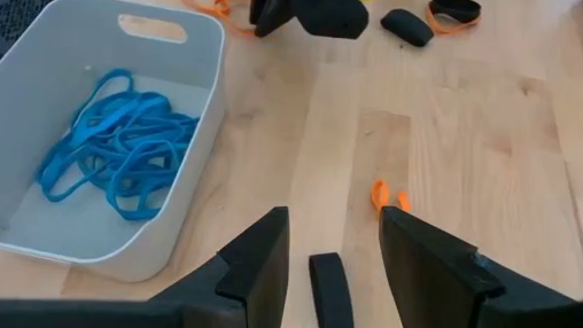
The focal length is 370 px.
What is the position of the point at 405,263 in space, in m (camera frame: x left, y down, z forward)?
(-0.027, 0.023, 0.086)

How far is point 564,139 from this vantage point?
33.6cm

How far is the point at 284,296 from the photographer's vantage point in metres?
0.09

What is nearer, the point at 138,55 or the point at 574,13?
the point at 138,55

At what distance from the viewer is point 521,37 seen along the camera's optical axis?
0.40 meters

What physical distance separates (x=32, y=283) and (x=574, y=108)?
0.49m

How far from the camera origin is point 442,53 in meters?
0.39

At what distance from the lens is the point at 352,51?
15.05 inches

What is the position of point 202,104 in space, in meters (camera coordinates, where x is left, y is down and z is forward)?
(0.080, -0.053, 0.337)

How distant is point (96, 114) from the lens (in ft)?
0.99

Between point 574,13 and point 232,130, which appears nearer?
point 232,130

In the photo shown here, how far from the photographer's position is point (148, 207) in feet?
0.94

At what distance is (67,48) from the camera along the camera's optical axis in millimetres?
300

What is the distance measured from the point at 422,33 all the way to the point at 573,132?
0.17 meters

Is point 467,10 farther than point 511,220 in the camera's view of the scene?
Yes

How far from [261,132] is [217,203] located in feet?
0.25

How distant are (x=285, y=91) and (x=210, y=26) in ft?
0.31

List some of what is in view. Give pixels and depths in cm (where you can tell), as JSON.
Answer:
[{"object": "grey basket", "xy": [179, 82], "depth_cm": 34.4}, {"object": "black band", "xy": [331, 297]}]
